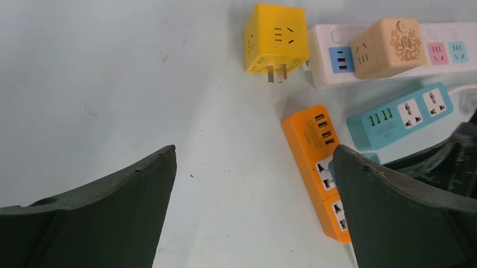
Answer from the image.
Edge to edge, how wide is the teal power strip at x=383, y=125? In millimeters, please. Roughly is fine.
47 millimeters
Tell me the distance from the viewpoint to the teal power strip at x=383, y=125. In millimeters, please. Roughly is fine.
337 millimeters
